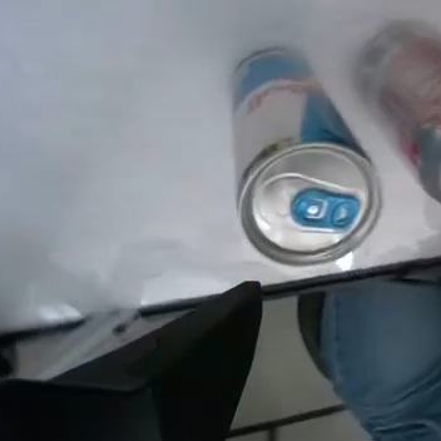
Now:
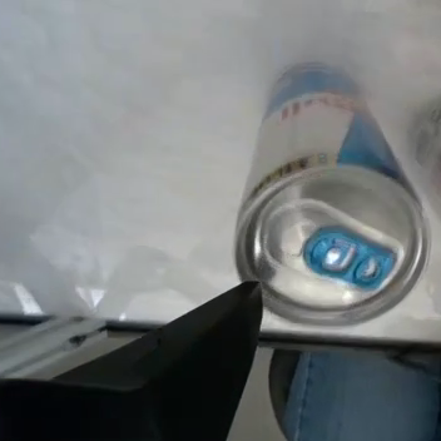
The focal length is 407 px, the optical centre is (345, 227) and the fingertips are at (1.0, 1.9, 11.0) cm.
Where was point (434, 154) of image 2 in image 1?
[375, 93]
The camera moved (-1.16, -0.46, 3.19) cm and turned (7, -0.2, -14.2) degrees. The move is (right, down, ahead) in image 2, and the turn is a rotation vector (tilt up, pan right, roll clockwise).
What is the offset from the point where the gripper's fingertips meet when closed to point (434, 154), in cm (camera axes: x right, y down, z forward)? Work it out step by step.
In image 1: (375, 93)
Lens distortion: small
Corrected for the turn = (375, 93) rotated by (-7, 0.2, 14.2) degrees = (400, 157)
Shift in x = 400 - 434 = -34 px
Pixels from centre = 400 - 345 = 55 px
Depth = (focal length × move right - pixels from centre × move ahead) / shift = (407 × (-1.16) - 55 × 3.19) / (-34) = (-472.12 - 175.45) / (-34) = -647.57 / (-34) = 19.0 cm
Right of the camera = (x - centre x) × depth / focal length = (434 - 345) × 19.0 / 407 = 4.2 cm
Down from the camera = (y - centre y) × depth / focal length = (154 - 227) × 19.0 / 407 = -3.4 cm
Offset = (right, down, depth) - fingertips = (4.2, -3.4, 19.0) - (1.0, 1.9, 11.0) = (3.2, -5.3, 8.0) cm
Between the fingers? no
